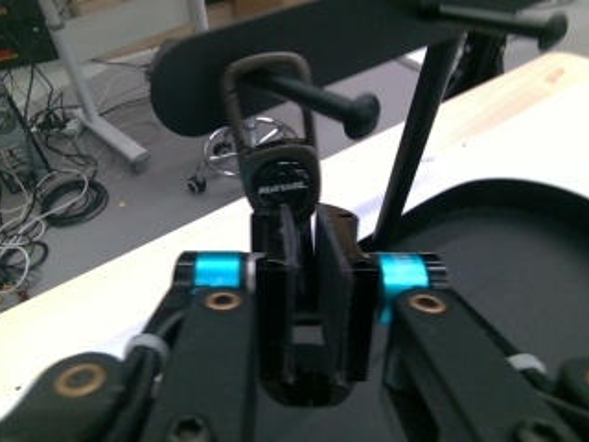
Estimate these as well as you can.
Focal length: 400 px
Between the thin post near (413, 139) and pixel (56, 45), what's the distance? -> 62.2 inches
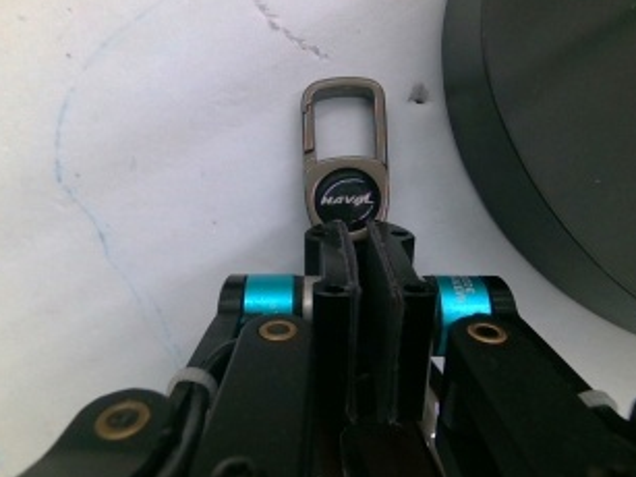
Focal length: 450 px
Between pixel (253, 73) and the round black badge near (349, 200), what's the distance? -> 1.9 inches
